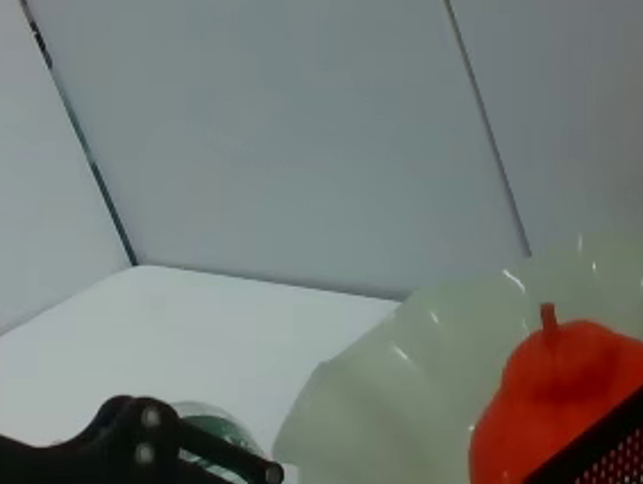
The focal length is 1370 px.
measured depth of the surface at (107, 255):
98.7 cm.
the surface at (544, 62) depth (from camera):
59.1 cm.
less depth (the surface at (205, 253) vs the surface at (319, 219)):
The surface at (319, 219).
nearer item, the surface at (391, 335) vs the surface at (148, 98):
The surface at (391, 335).
measured depth of the surface at (166, 171):
89.6 cm.
real distance the surface at (544, 62) to the surface at (391, 335):
13.5 cm.
